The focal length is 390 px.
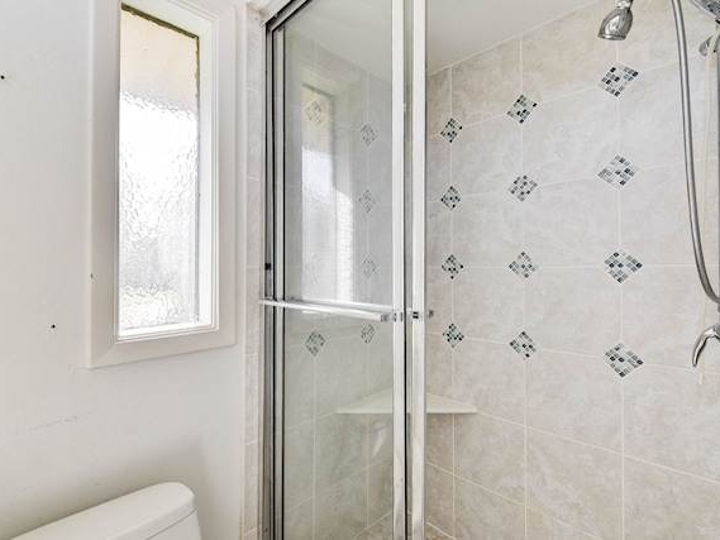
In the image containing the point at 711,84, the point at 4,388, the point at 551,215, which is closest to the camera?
the point at 4,388

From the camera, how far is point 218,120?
107 cm

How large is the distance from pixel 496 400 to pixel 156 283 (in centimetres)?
125

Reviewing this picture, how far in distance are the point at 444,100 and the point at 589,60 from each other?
54 centimetres

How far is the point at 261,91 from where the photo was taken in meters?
1.17

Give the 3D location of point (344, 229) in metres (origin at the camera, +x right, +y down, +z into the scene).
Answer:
(-0.04, -0.10, 0.95)

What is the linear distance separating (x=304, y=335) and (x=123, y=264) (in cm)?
48

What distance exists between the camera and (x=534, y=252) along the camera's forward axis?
1.40 meters

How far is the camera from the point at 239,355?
44.7 inches

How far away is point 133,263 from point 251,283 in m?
0.31

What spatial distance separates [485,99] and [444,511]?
1712 millimetres

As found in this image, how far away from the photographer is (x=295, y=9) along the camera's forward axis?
1084mm

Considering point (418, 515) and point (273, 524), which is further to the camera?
point (273, 524)

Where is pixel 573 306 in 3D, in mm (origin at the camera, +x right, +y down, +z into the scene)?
(723, 124, 1311)

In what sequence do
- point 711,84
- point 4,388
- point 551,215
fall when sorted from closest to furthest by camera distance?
point 4,388, point 711,84, point 551,215

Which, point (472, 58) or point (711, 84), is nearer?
point (711, 84)

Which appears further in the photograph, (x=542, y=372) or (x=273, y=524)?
(x=542, y=372)

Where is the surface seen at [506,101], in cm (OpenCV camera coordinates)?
(55, -64, 147)

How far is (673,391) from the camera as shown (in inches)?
44.0

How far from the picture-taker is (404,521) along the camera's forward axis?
0.80 meters

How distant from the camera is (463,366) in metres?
1.59

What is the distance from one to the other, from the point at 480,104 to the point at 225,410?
4.69ft

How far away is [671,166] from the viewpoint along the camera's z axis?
1122mm
